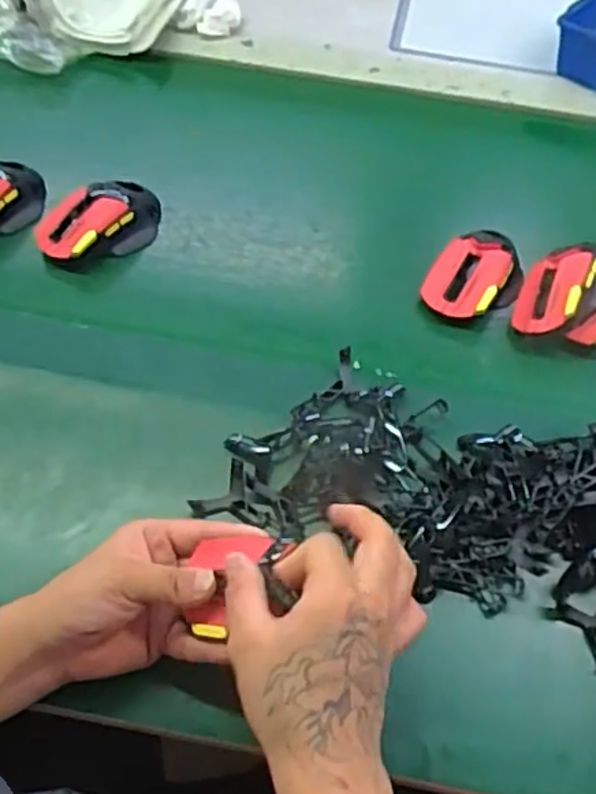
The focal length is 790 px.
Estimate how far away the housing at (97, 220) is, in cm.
71.5
